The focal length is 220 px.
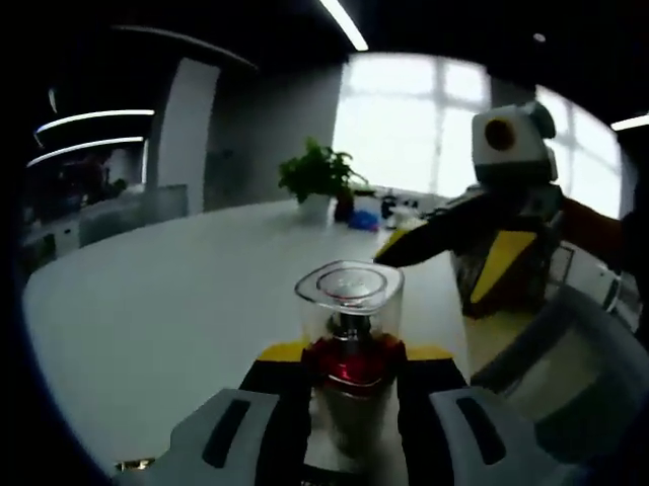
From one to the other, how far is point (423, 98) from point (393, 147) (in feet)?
2.233

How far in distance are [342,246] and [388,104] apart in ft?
6.731

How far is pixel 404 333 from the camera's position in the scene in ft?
0.963

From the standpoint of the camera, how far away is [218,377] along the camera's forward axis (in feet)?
0.580

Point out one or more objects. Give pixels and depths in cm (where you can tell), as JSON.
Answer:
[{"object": "bottle", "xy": [348, 349], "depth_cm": 8.5}, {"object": "white table", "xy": [162, 304]}]

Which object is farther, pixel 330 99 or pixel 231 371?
pixel 330 99

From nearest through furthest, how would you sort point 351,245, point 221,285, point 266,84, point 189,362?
1. point 189,362
2. point 221,285
3. point 351,245
4. point 266,84

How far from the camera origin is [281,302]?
34.2 centimetres

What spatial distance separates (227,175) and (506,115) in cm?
322.3

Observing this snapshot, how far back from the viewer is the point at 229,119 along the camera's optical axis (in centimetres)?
238.5

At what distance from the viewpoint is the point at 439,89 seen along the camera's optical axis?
1670mm

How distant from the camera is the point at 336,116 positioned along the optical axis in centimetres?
210.8

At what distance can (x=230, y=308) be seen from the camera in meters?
0.300

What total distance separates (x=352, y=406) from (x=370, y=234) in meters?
0.764

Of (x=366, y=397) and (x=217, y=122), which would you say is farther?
(x=217, y=122)

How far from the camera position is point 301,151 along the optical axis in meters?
2.320

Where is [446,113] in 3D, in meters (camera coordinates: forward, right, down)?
(1.737, 1.058, -1.420)

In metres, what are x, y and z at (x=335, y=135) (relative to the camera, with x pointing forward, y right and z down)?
(2.170, -0.114, -1.285)
